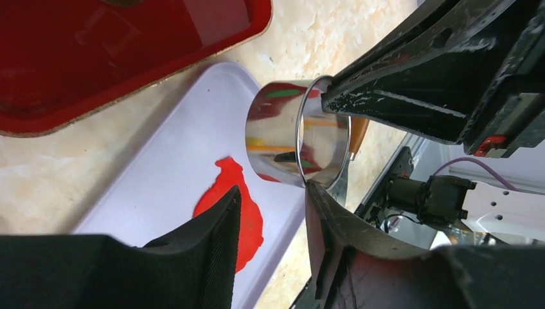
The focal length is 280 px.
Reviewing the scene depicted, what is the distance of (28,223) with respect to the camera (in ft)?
0.611

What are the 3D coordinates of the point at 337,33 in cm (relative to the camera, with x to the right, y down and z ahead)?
(8.2, -16.5, 37.6)

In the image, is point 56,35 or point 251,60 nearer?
point 56,35

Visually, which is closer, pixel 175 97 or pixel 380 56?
pixel 380 56

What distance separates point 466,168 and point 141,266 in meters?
0.858

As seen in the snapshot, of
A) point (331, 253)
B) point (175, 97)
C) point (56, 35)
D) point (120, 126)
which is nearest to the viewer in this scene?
point (331, 253)

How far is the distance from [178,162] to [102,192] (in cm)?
6.3

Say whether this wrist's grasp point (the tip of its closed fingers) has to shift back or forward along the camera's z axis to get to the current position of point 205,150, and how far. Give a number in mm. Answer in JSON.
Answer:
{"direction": "forward", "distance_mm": 117}

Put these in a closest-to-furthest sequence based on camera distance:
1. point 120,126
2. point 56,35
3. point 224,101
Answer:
point 56,35 < point 120,126 < point 224,101

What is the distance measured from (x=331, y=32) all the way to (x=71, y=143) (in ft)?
1.038

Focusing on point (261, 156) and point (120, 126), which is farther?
point (120, 126)

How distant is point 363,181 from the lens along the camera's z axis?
1.597 ft

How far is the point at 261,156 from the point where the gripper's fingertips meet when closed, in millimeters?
21

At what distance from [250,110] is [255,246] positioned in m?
0.218

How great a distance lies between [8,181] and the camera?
176 mm

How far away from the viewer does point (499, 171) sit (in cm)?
71.0

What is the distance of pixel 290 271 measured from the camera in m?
0.390

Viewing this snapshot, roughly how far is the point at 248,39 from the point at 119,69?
0.376ft

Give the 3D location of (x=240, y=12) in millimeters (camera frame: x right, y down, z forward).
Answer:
(-35, -137, 266)

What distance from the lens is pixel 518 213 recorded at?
14.15 inches

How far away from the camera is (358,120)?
0.416 meters

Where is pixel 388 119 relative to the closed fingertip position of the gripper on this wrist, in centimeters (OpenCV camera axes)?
(6.5, -4.0, 1.3)

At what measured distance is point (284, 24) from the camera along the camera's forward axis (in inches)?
12.20

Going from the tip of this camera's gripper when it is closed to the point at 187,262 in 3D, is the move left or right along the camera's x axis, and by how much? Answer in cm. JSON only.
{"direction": "left", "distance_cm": 1.9}

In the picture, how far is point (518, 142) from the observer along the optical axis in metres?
0.123

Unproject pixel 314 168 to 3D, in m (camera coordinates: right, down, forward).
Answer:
(0.026, 0.010, 0.192)

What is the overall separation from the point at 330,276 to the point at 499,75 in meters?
0.102
